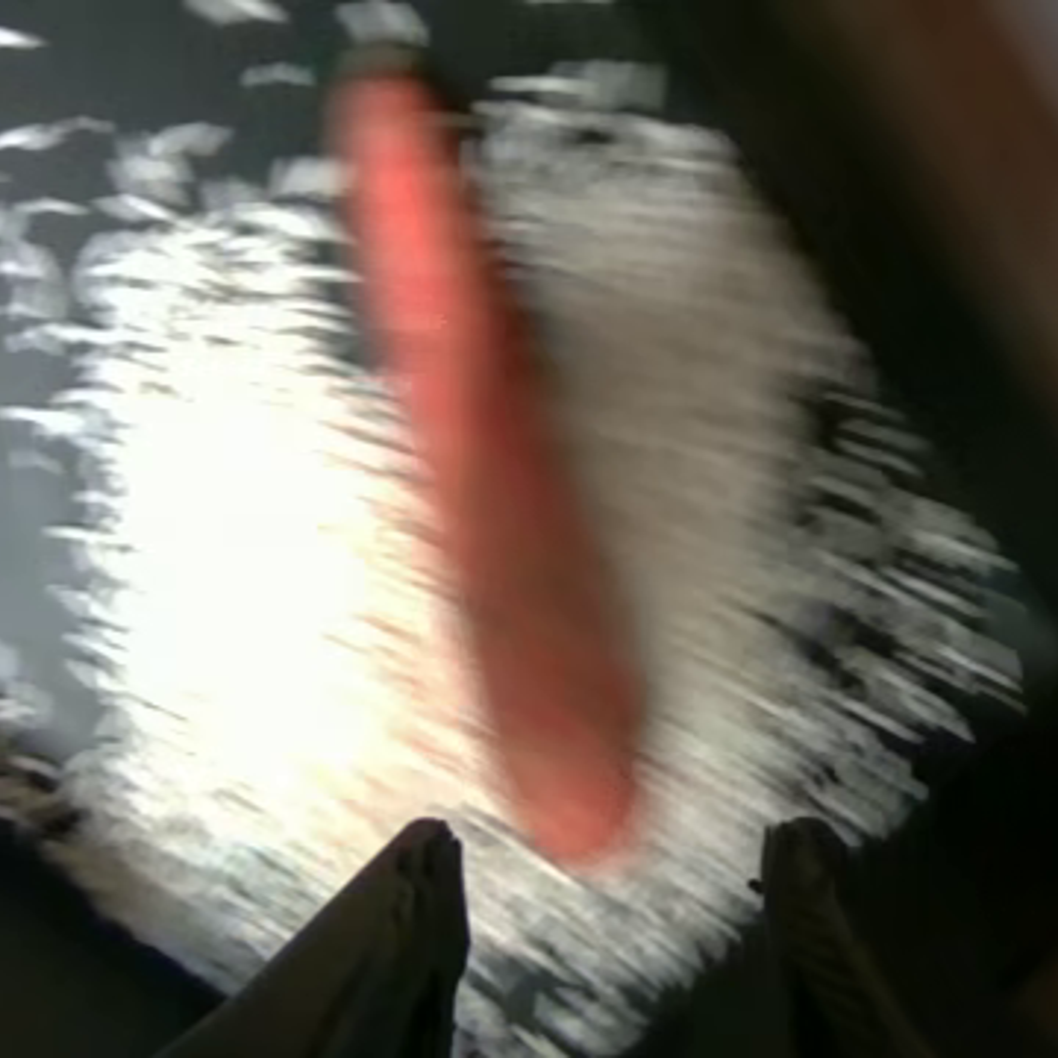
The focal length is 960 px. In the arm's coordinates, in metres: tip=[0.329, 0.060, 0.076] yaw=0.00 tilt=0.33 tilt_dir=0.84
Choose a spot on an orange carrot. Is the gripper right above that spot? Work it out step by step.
Orange carrot: pixel (562, 695)
Spot straight below the gripper: (519, 676)
Error right in the image ≈ 0.007 m
Error up in the image ≈ -0.004 m
Image right, in the arm's axes = (cos(yaw), sin(yaw)) = (cos(0.00), sin(0.00)) = (1.000, 0.000)
Image up, in the arm's axes = (-sin(yaw), cos(yaw)) = (0.000, 1.000)
Move = error right × image right + error up × image up = 0.007 × (1.000, 0.000) + (-0.004) × (0.000, 1.000) = (0.007, -0.004) m
New position = tip + move = (0.329, 0.060) + (0.007, -0.004) = (0.336, 0.056) m
Distance to move = √(0.007² + (-0.004)²) = 0.008 m
Lined up (within 0.02 m)? 0.008 < 0.02, so yes
